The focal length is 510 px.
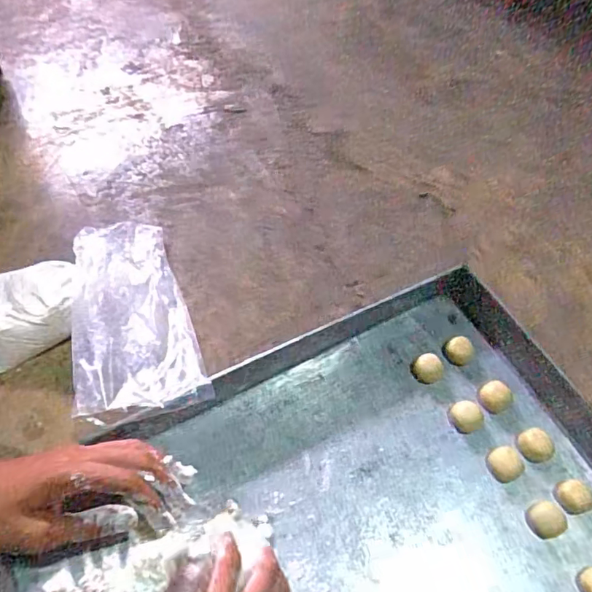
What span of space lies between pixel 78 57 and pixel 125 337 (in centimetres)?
52.5

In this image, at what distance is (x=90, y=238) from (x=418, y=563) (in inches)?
17.86

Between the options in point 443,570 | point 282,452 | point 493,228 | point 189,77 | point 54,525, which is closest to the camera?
point 54,525

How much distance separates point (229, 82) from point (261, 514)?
0.590 m

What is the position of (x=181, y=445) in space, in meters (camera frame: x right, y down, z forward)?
(-0.109, 0.142, 0.479)

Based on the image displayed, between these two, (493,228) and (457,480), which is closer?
(457,480)

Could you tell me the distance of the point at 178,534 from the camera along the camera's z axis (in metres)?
0.437

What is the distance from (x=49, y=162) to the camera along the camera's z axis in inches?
26.51

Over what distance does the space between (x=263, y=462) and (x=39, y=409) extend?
0.223m

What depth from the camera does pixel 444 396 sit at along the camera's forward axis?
50.6cm

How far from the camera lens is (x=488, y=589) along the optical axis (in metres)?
0.418

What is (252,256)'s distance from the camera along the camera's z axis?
603 mm

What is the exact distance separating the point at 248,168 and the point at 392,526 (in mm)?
453

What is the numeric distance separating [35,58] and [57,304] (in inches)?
19.04

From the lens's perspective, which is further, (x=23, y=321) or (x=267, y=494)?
(x=23, y=321)

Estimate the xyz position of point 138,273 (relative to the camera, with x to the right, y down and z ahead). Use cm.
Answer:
(-16.7, -2.4, 53.6)

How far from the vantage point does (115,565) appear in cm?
42.4

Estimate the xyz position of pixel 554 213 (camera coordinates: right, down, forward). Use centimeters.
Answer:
(32.3, -10.2, 63.4)

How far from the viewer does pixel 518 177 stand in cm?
65.6

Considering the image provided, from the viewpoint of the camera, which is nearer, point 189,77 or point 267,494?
point 267,494

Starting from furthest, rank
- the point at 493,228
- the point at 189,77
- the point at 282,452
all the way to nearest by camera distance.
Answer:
the point at 189,77, the point at 493,228, the point at 282,452

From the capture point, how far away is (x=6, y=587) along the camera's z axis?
39.8 centimetres

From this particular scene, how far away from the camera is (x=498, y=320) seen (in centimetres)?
51.9
